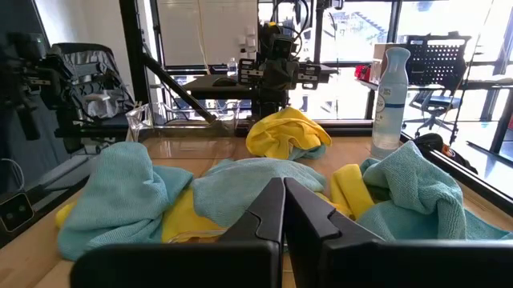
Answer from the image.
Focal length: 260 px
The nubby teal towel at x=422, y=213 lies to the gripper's right.
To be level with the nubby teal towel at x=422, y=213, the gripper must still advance 0.16 metres.
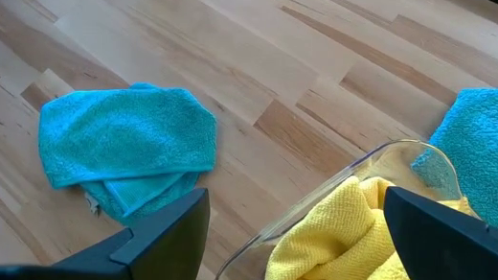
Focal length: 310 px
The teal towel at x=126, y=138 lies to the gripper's left.
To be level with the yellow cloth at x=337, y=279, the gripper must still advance 0.05 metres.
